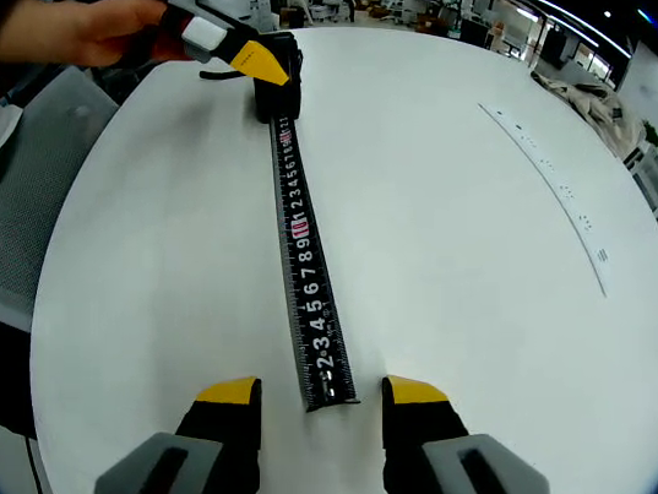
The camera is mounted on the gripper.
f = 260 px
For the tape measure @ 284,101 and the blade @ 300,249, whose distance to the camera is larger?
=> tape measure
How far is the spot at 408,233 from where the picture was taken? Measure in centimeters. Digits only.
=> 17
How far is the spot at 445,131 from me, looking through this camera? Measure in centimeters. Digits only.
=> 24
